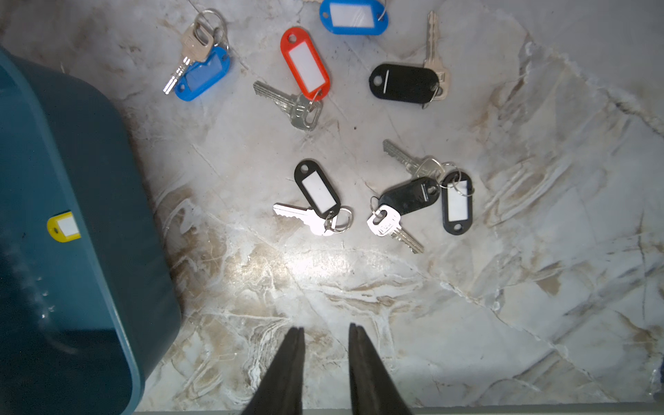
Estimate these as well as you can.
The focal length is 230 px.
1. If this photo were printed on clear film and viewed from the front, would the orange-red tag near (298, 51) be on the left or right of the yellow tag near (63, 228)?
right
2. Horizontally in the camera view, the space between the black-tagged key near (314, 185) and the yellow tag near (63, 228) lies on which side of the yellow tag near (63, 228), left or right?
right
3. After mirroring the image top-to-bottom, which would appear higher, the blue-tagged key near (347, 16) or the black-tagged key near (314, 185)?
the black-tagged key
